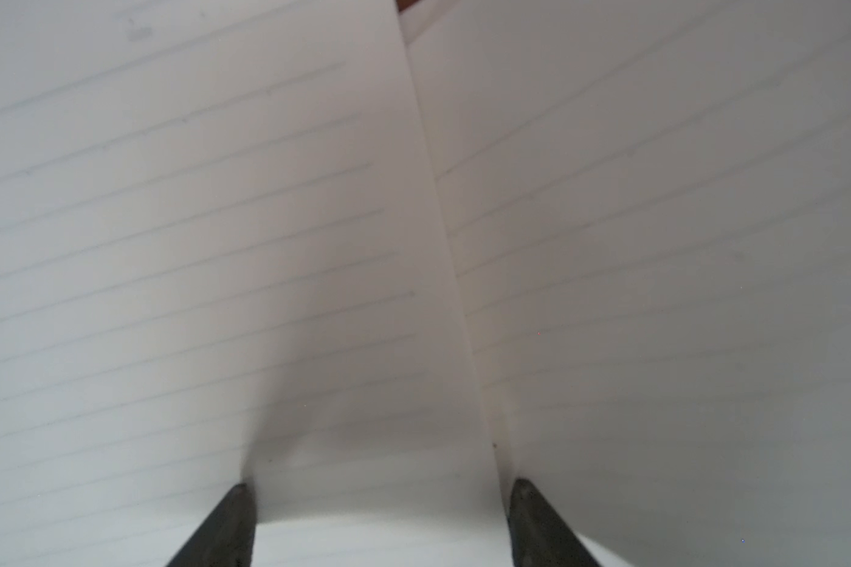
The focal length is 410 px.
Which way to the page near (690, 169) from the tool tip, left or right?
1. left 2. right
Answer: 2.
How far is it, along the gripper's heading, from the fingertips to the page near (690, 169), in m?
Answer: 0.014 metres
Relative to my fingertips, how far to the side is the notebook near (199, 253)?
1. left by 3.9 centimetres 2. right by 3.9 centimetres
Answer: 1.
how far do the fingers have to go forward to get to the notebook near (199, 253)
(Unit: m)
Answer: 0.012 metres
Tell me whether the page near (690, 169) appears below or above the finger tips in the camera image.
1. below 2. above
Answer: 2.
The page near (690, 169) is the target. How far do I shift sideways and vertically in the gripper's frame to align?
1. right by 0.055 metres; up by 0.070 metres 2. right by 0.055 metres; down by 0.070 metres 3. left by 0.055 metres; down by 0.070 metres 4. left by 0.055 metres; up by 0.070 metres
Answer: 1.
